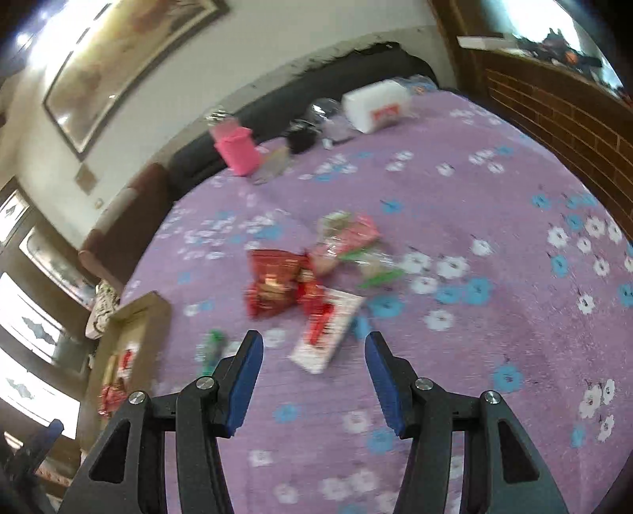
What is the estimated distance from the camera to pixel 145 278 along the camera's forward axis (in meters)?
0.457

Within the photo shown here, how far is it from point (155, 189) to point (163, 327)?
1.618 m

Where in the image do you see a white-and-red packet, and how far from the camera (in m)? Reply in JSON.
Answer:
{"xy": [328, 340], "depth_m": 0.190}

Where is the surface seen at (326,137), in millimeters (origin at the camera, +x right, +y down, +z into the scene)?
(28, -282, 451)

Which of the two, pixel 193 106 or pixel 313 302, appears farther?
pixel 193 106

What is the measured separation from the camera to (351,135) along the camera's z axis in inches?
16.48

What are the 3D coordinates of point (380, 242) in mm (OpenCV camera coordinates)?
(67, -31, 234)

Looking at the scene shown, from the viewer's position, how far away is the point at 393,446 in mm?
125

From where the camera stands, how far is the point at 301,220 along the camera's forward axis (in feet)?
1.031

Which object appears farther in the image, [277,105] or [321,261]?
[277,105]

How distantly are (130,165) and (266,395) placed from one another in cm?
228.0

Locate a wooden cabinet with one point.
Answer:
(562, 103)

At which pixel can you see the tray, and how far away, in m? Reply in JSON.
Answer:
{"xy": [131, 316], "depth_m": 0.371}

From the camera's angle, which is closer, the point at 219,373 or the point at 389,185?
the point at 219,373

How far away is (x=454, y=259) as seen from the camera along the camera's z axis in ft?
0.616

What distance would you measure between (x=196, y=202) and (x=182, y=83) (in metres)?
1.348

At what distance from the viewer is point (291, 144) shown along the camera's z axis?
0.465 meters

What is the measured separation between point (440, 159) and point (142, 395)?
14.37 inches

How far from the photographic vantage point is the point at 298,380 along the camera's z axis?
0.188m

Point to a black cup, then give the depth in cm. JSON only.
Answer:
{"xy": [301, 138], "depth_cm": 45.4}

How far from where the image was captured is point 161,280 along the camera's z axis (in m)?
0.416
